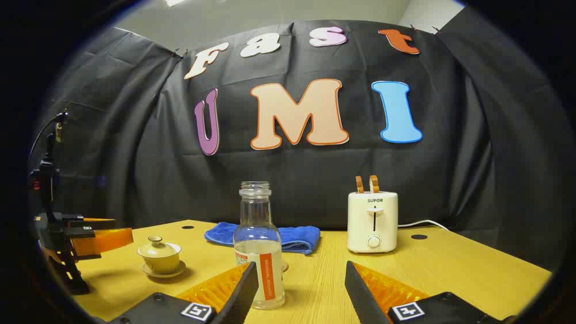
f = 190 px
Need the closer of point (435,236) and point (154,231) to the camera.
Point (435,236).
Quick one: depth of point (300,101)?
Approx. 68.7 cm.
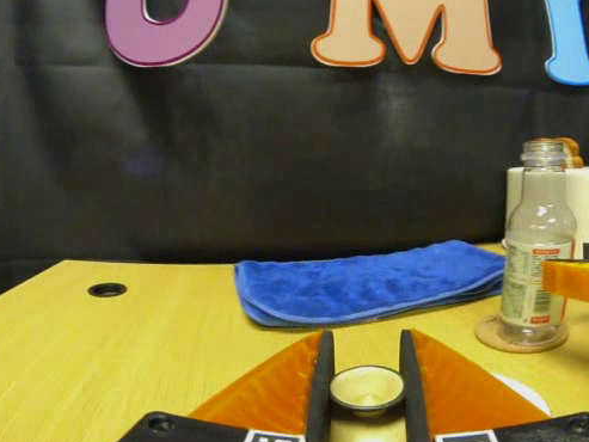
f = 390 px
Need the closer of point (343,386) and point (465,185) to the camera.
Point (343,386).
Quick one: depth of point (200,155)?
Approx. 55.0 cm.
